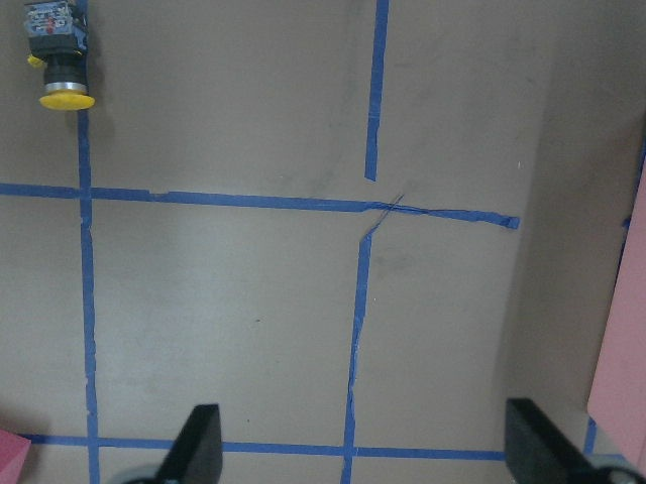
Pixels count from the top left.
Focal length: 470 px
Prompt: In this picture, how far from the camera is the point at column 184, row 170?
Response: 0.398 metres.

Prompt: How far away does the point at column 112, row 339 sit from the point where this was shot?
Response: 0.423 metres.

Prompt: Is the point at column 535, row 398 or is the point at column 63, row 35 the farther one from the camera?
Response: The point at column 535, row 398.

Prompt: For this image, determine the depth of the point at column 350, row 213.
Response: 0.408 metres.

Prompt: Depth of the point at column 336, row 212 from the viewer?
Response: 0.408 metres.

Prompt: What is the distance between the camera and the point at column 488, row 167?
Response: 0.404 metres.

